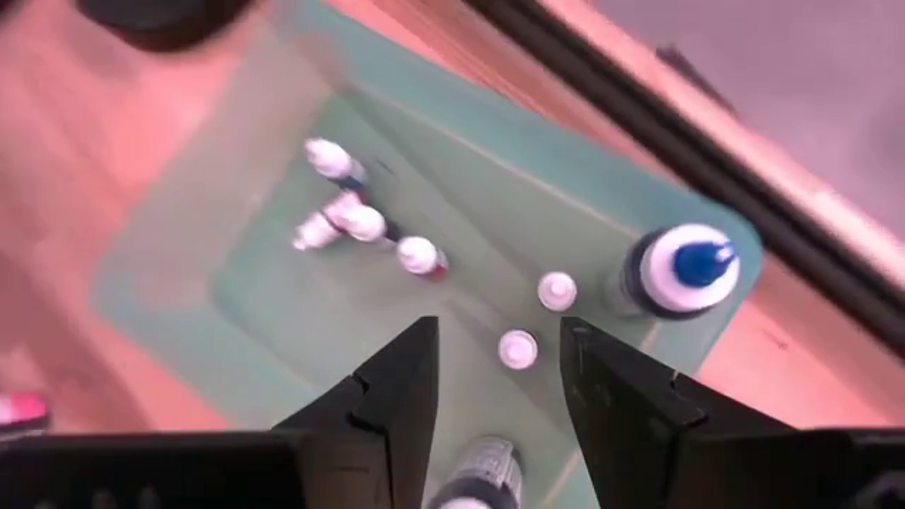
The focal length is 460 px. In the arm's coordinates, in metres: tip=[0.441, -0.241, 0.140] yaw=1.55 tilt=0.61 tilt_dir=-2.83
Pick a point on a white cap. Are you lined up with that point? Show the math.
White cap: at (516, 348)
Spot straight below the gripper: (532, 344)
Error right in the image ≈ -0.007 m
Error up in the image ≈ -0.002 m
Image right, in the arm's axes = (cos(yaw), sin(yaw)) = (cos(1.55), sin(1.55)) = (0.021, 1.000)
Image up, in the arm's axes = (-sin(yaw), cos(yaw)) = (-1.000, 0.021)
Move = error right × image right + error up × image up = -0.007 × (0.021, 1.000) + (-0.002) × (-1.000, 0.021) = (0.002, -0.007) m
Target = tip + move = (0.441, -0.241) + (0.002, -0.007) = (0.443, -0.248) m
Length of the move = √(0.002² + (-0.007)²) = 0.007 m
Lined up (within 0.02 m)? 0.007 < 0.02, so yes
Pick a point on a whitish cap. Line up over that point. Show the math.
Whitish cap: at (416, 252)
Spot straight below the gripper: (532, 344)
Error right in the image ≈ -0.054 m
Error up in the image ≈ 0.044 m
Image right, in the arm's axes = (cos(yaw), sin(yaw)) = (cos(1.55), sin(1.55)) = (0.021, 1.000)
Image up, in the arm's axes = (-sin(yaw), cos(yaw)) = (-1.000, 0.021)
Move = error right × image right + error up × image up = -0.054 × (0.021, 1.000) + 0.044 × (-1.000, 0.021) = (-0.045, -0.053) m
Target = tip + move = (0.441, -0.241) + (-0.045, -0.053) = (0.396, -0.294) m
Length of the move = √((-0.045)² + (-0.053)²) = 0.070 m
Lined up before the move (within 0.02 m)? 0.070 ≥ 0.02, so no
